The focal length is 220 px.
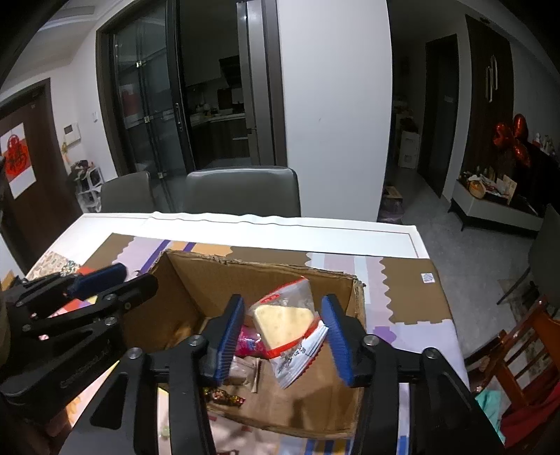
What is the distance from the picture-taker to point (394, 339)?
0.28 m

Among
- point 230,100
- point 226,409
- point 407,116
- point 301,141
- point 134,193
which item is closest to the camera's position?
point 226,409

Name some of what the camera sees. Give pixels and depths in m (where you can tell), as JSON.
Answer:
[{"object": "dark wrapped candy", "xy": [224, 397], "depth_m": 0.204}, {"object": "open cardboard box", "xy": [265, 277], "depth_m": 0.222}, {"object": "wooden chair", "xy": [525, 350]}, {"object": "brown packet", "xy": [244, 374], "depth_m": 0.220}, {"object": "pink packet", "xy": [250, 344], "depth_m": 0.242}]

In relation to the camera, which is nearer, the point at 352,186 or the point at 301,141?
the point at 301,141

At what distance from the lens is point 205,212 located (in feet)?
2.08

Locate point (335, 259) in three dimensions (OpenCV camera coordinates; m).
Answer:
(0.105, 0.037, 0.432)

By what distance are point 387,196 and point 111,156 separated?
2436mm

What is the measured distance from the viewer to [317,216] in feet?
4.69

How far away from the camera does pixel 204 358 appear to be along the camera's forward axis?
7.1cm

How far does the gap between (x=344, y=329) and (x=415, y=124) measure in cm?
360.1

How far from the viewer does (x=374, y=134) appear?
3.346 feet

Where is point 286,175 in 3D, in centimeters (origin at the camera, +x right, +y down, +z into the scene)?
(0.9, -17.6, 56.4)

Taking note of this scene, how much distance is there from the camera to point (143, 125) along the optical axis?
1.28 meters

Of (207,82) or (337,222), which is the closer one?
(337,222)

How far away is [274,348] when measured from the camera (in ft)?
0.37

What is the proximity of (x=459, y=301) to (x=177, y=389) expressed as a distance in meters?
1.61

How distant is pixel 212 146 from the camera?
3135 millimetres

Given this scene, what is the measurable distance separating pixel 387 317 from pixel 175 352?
1.100 ft
